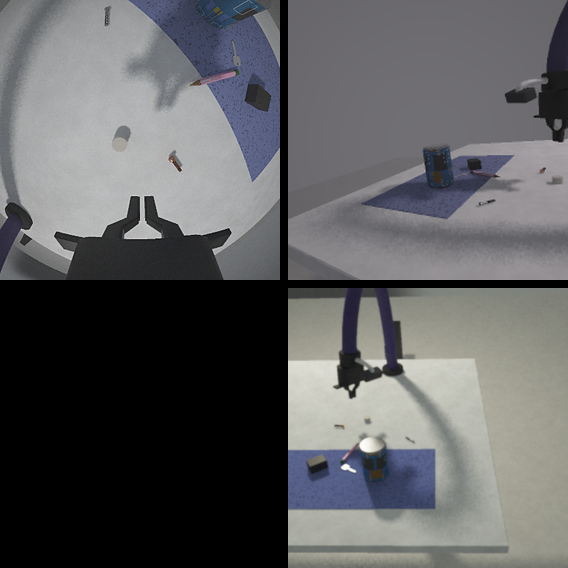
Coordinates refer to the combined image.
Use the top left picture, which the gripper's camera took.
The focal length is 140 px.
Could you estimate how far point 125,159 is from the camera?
0.705 ft

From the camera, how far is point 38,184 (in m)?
0.215

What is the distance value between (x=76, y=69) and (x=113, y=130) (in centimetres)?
10.6

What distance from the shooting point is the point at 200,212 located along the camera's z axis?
0.280 meters

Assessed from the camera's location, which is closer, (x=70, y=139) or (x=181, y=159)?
(x=70, y=139)

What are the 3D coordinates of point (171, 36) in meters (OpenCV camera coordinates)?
(0.046, -0.153, 0.159)

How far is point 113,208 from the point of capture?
0.805ft

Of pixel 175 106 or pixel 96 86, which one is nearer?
pixel 96 86

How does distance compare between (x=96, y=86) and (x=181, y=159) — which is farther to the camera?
(x=181, y=159)

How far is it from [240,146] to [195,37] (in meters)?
0.223

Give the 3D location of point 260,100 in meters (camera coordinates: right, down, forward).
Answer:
(0.213, -0.071, 0.172)

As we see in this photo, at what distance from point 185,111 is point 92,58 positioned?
15.7 cm

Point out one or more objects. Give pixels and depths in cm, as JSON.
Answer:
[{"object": "cap", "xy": [120, 143], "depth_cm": 19.0}, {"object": "pencil", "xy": [215, 78], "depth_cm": 17.5}, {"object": "block", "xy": [257, 97], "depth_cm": 17.0}, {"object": "bolt", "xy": [174, 162], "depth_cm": 21.6}, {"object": "key", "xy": [235, 57], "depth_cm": 17.0}]

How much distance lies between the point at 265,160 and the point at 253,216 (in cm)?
29.3

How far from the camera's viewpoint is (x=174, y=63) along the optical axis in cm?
17.5

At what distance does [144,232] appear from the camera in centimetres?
28.2

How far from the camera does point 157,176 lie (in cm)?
23.1

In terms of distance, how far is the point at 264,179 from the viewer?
0.286 meters
